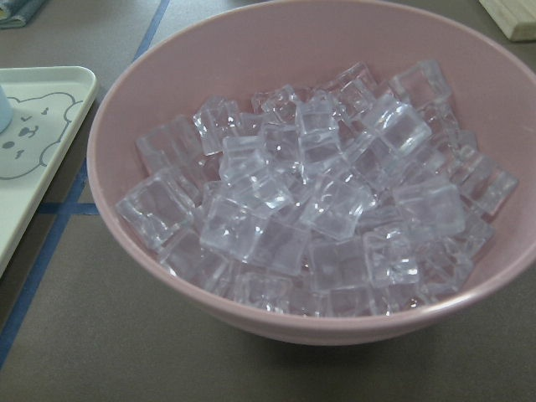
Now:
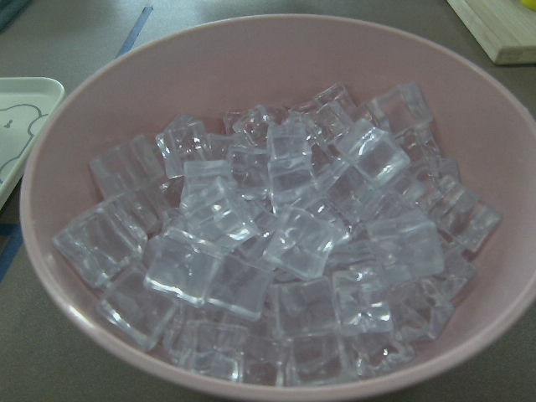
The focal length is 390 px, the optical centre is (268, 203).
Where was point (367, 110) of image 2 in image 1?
[388, 87]
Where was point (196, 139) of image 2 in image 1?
[230, 118]
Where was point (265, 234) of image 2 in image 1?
[298, 204]
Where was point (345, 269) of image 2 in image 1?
[374, 230]
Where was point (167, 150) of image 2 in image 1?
[205, 128]
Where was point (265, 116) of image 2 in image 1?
[292, 96]
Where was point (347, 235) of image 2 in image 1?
[373, 202]
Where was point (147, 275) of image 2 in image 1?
[201, 236]
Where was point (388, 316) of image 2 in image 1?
[415, 270]
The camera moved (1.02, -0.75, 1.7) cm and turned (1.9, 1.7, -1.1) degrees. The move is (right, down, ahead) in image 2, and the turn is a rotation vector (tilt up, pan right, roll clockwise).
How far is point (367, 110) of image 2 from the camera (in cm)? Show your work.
Same point in image 1: (388, 87)
Lens distortion: small
With the camera's turn undone = (388, 87) rotated by (-1.9, -1.7, 1.1) degrees = (376, 104)
Disparity in x = 376 - 367 = 9 px, too small to triangulate
Depth by eye ≈ 22.9 cm
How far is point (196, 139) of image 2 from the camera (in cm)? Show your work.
Same point in image 1: (230, 118)
Lens distortion: small
With the camera's turn undone = (230, 118) rotated by (-1.9, -1.7, 1.1) degrees = (220, 130)
Disparity in x = 220 - 196 = 24 px
Pixels from centre = 220 - 268 = -48 px
Depth = (focal length × move right - pixels from centre × move ahead) / disparity = (390 × 1.02 - (-48) × 1.7) / 24 = (397.8 - (-81.6)) / 24 = 479.4 / 24 = 20.0 cm
